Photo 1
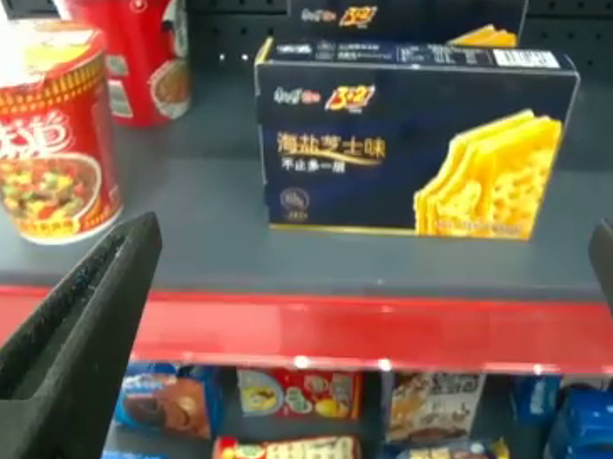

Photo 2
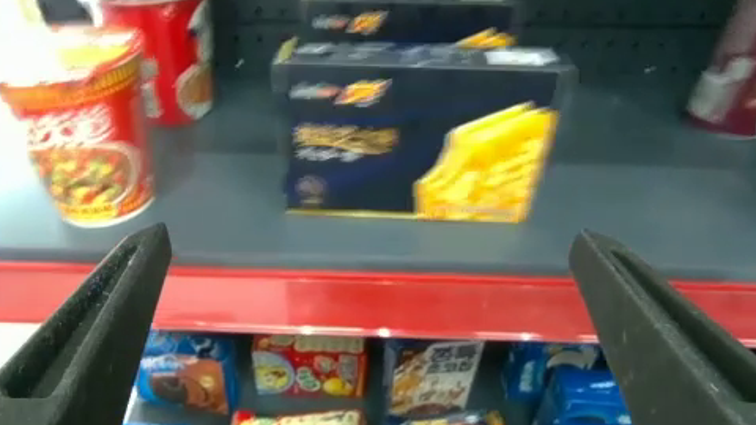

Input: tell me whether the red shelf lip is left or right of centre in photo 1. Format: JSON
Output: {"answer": "right"}
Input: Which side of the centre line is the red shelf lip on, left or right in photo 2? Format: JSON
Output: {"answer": "left"}
